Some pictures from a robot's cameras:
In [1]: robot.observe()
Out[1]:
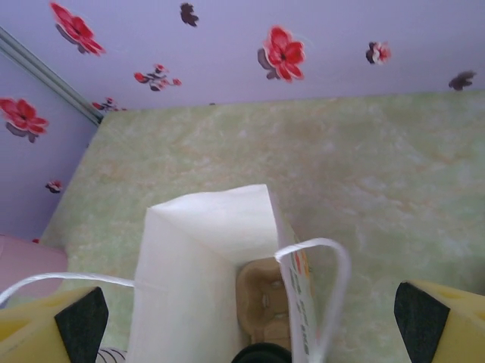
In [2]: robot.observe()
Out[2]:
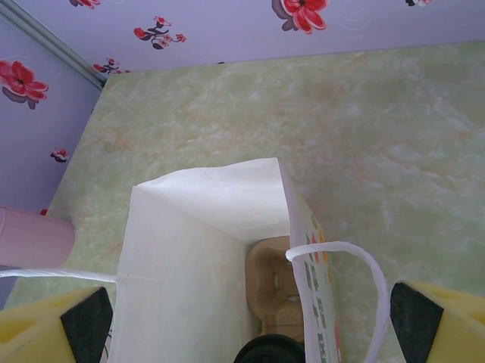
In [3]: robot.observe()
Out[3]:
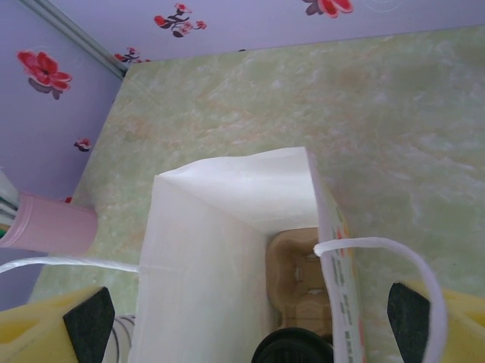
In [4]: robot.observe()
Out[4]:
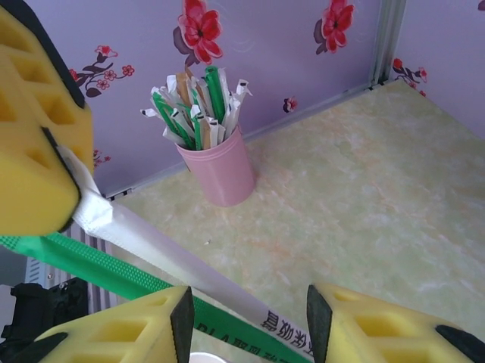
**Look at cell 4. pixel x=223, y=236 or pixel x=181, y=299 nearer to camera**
pixel x=181, y=299

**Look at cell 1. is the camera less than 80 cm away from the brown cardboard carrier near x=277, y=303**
Yes

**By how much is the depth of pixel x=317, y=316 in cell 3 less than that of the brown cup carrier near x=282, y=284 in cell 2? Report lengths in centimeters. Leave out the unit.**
6.5

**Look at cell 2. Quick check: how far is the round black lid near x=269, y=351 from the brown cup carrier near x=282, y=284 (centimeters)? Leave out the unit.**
14.2

